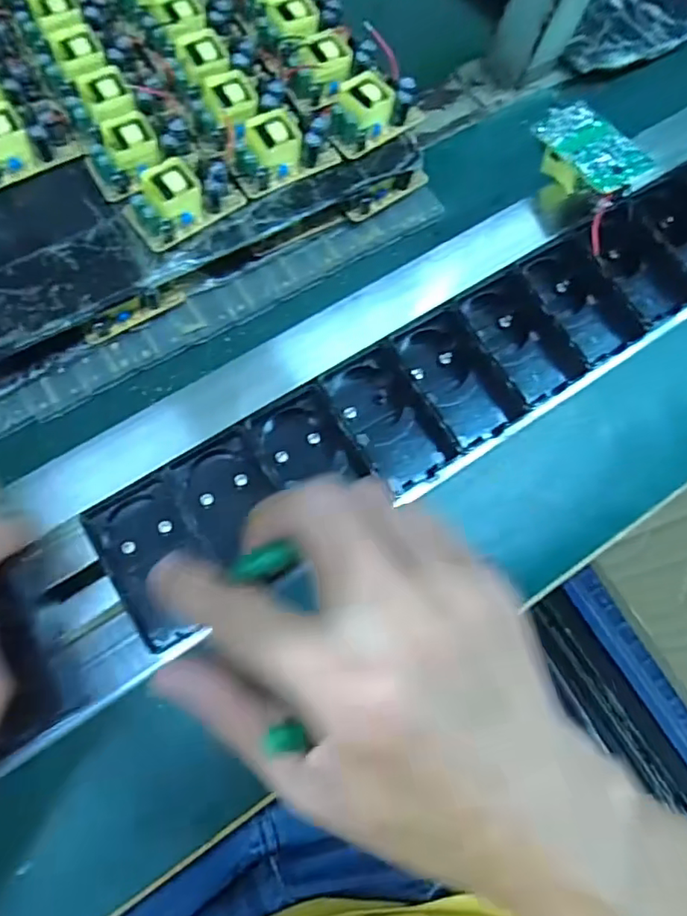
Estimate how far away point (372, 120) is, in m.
0.34
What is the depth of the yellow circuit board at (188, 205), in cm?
32.9
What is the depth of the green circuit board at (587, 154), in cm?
32.8
